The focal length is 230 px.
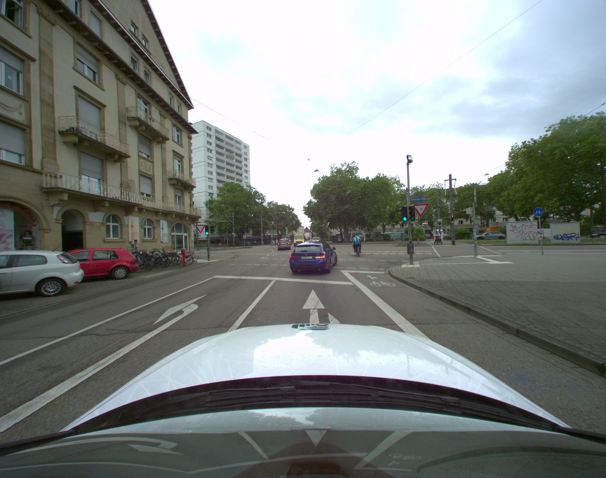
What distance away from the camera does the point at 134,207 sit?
1785cm

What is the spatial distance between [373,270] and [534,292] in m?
5.98

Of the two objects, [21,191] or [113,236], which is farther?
[113,236]

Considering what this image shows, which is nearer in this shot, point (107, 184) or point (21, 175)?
point (21, 175)

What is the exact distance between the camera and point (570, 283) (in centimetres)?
573

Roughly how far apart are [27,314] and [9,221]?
9657 millimetres

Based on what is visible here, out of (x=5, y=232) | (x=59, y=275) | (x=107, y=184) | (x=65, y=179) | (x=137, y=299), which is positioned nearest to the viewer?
(x=137, y=299)

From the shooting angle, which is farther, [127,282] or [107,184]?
[107,184]

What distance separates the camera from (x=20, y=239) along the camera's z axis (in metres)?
12.7

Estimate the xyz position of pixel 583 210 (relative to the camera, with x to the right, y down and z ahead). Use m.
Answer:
(55.97, -5.46, 45.86)

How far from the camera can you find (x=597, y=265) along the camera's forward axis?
8219 mm

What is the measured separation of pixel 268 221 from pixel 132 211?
57.0 meters

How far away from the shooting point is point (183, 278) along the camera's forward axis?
10345 millimetres

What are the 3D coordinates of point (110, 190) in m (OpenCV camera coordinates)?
(-14.46, -3.40, 16.64)

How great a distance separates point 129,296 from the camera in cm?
735

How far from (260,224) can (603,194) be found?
240 ft

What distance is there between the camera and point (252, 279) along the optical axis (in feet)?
29.4

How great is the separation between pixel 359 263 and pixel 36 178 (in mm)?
18260

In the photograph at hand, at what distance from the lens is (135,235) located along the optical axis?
1882cm

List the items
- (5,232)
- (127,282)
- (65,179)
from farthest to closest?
(65,179) → (5,232) → (127,282)

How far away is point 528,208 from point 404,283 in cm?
6208

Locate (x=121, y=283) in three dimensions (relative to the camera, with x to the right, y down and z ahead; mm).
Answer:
(-7875, 1932, 9604)

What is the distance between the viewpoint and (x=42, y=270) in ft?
24.1
